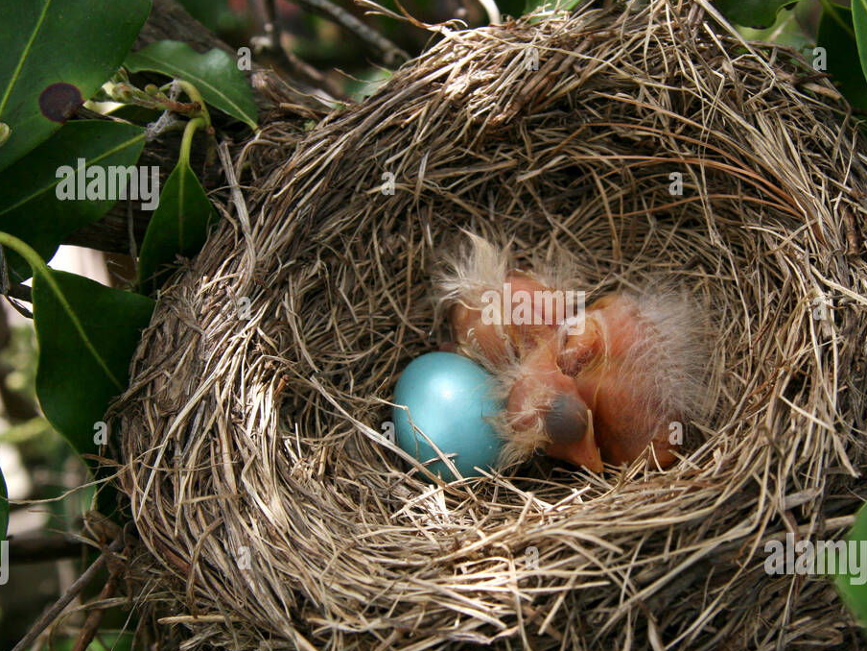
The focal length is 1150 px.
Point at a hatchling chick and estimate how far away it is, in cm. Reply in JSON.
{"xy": [640, 372], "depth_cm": 23.7}
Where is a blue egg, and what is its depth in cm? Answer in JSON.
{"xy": [447, 414], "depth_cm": 23.2}
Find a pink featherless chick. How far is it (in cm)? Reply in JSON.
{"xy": [521, 350], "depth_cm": 24.9}
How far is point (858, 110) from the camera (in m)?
0.22
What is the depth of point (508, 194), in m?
0.25
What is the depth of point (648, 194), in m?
0.25
